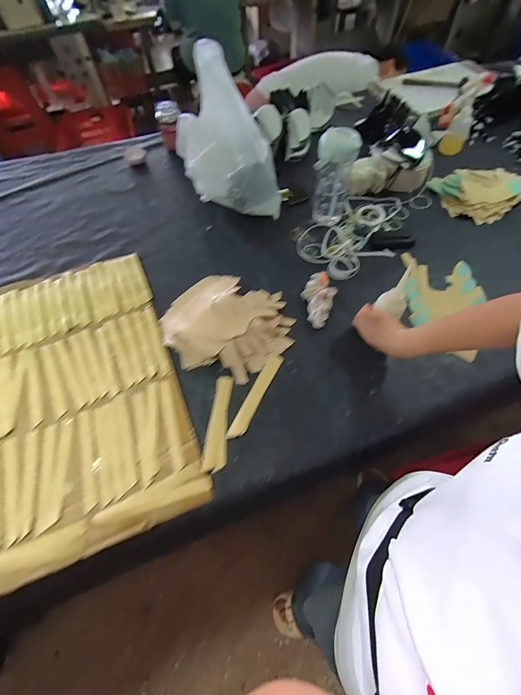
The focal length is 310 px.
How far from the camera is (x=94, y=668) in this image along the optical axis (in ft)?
3.099

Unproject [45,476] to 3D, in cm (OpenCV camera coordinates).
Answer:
(-36.8, 22.0, 53.8)

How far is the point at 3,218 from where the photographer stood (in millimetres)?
863

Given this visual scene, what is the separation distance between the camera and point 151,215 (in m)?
0.845

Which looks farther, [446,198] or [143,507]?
[446,198]

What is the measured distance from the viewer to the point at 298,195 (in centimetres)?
88.8

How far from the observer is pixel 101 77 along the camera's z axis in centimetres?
184.6

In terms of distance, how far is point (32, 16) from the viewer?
169.2 cm

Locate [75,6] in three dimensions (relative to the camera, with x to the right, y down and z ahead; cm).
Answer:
(-100.6, -184.9, 170.6)

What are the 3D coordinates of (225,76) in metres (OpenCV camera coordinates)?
(-0.091, -0.696, 0.807)

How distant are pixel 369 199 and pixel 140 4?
199.5cm

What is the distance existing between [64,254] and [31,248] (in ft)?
0.293

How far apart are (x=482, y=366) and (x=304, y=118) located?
843 millimetres

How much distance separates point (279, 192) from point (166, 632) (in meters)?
1.346

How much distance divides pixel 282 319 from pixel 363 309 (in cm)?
16.9

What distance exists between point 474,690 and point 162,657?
116.5 cm

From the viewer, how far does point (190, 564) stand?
106.0cm

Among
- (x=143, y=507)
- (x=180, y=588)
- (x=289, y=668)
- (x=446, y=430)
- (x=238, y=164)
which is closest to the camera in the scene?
(x=143, y=507)

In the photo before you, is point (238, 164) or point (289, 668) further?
point (289, 668)

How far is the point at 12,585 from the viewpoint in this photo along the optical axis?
44.5cm

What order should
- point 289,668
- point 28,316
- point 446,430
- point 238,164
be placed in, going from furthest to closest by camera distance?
point 289,668, point 238,164, point 28,316, point 446,430

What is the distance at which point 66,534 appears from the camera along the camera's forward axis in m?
0.485

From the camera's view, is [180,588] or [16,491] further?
[180,588]
